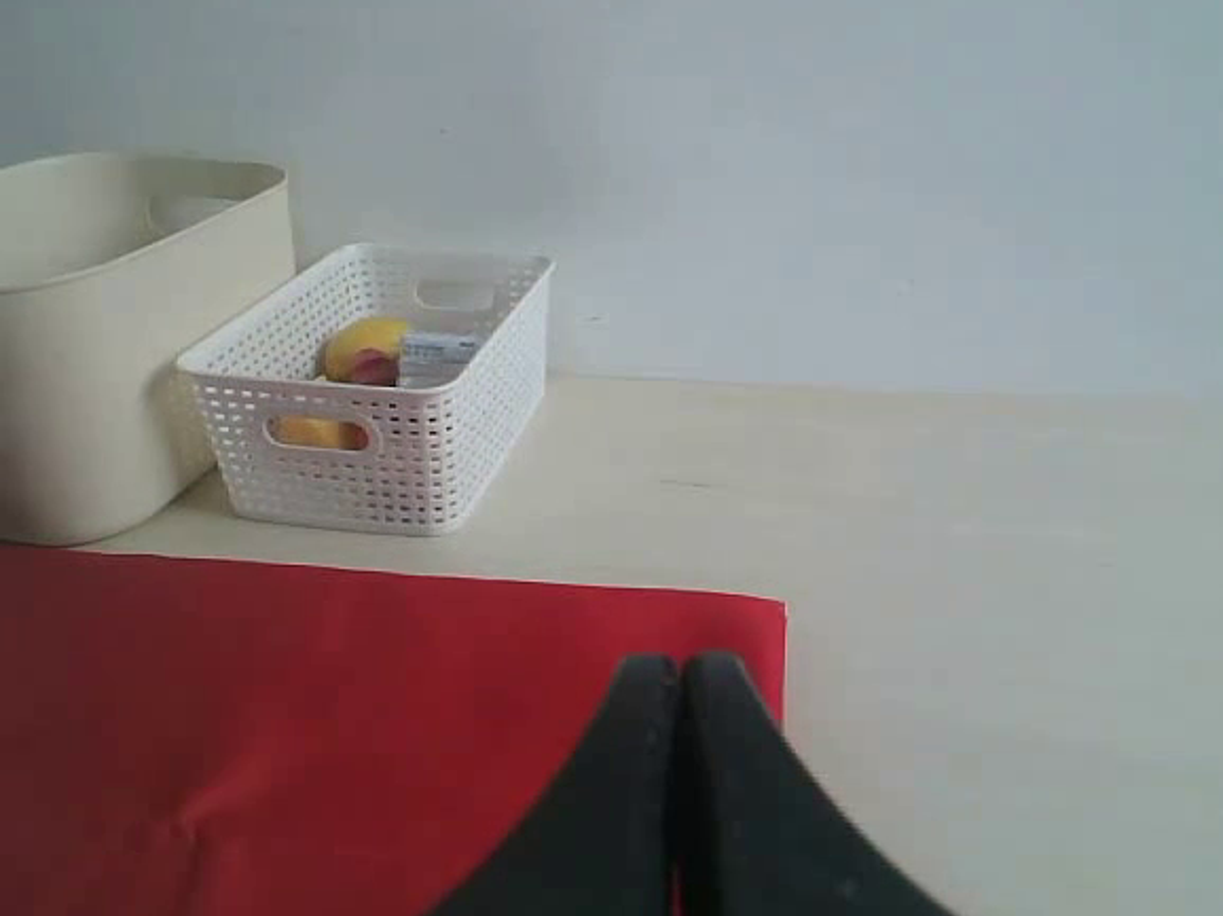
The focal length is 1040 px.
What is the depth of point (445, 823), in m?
0.374
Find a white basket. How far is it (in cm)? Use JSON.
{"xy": [439, 441], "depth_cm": 51.7}
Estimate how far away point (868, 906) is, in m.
0.070
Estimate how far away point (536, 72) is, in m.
0.628
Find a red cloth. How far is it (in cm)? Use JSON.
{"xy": [261, 758], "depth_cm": 39.9}
